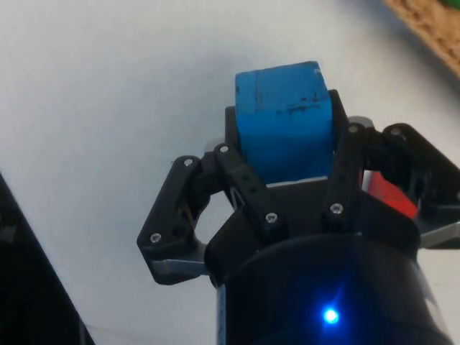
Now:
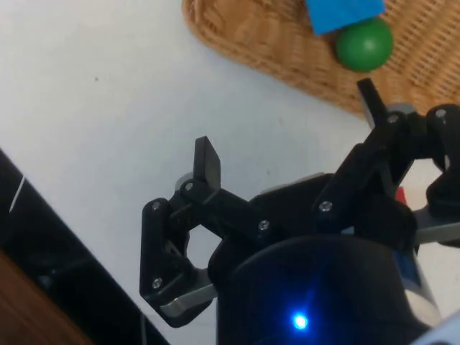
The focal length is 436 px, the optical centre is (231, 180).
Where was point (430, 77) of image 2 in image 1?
out of view
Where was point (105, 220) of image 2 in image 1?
[54, 162]
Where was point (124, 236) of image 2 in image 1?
[74, 188]
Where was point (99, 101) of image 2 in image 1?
out of view
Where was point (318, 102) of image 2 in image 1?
[371, 51]
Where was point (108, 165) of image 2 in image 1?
[81, 86]
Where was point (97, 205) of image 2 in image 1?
[48, 140]
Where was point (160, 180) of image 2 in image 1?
[146, 119]
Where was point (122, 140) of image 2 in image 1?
[111, 54]
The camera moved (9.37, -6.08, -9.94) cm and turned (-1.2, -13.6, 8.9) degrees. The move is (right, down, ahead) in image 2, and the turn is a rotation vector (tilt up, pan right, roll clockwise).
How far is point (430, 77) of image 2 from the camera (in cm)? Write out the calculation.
Match in image 1: out of view, so can't triangulate
Estimated depth ~ 37.6 cm
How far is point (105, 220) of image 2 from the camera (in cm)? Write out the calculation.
Match in image 1: (54, 162)
Lens distortion: small
Corrected for the turn = (54, 162) rotated by (1.2, 13.6, -8.9) degrees = (164, 172)
Parallax in x = 164 - 105 = 59 px
Pixels from centre = 164 - 231 = -67 px
Depth = (focal length * move right - pixels from centre * move ahead) / parallax = (436 * 9.37 - (-67) * (-9.94)) / 59 = (4085.32 - 665.98) / 59 = 3419.34 / 59 = 58.0 cm
